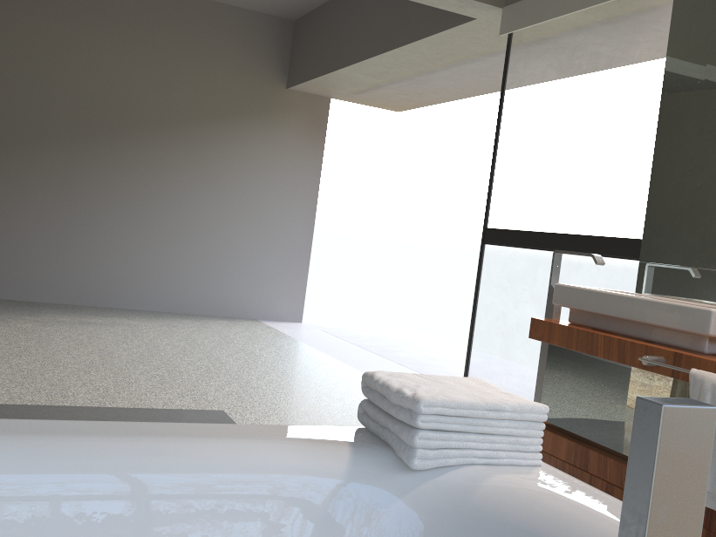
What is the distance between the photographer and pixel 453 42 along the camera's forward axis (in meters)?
5.14

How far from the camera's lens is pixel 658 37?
855 centimetres

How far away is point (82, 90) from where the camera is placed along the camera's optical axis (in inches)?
269

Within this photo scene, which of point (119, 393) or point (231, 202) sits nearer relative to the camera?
point (119, 393)

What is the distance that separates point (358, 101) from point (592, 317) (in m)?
5.30

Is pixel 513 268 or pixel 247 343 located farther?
pixel 513 268

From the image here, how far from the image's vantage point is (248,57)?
24.4 ft

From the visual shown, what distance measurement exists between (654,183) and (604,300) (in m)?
0.68

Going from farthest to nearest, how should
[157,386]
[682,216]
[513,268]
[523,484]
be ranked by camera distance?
[513,268]
[157,386]
[682,216]
[523,484]

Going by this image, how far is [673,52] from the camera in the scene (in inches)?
125

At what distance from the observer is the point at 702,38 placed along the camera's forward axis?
304cm

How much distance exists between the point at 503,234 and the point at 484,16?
4.30 feet

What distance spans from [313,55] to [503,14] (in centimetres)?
302

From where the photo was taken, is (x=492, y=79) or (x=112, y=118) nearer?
(x=492, y=79)

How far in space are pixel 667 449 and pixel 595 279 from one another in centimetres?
577

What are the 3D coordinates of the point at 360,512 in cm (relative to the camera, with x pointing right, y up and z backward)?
(0, -47, -153)

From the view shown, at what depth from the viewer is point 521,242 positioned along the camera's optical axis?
4.09 meters

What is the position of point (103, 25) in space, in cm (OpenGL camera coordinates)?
(-230, 219, -684)

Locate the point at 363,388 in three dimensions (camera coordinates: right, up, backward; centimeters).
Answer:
(1, -27, -178)

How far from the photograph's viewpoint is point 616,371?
273cm

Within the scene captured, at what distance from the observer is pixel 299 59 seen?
7347 mm

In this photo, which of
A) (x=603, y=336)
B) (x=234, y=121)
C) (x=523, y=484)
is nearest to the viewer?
(x=523, y=484)

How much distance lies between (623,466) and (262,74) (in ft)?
19.1
